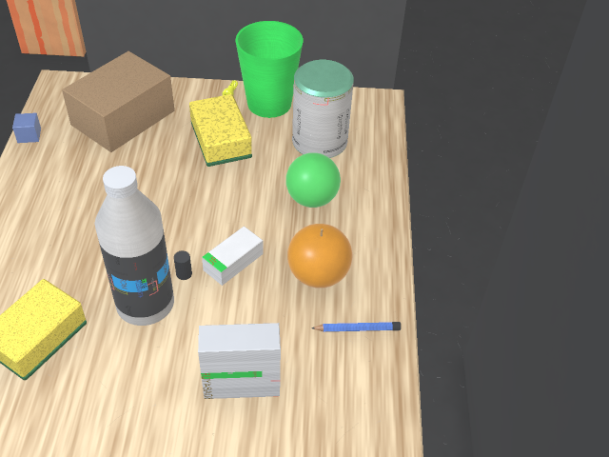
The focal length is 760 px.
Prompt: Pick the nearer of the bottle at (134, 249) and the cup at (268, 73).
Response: The bottle.

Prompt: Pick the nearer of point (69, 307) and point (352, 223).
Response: Point (69, 307).

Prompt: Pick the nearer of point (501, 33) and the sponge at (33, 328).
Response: The sponge at (33, 328).

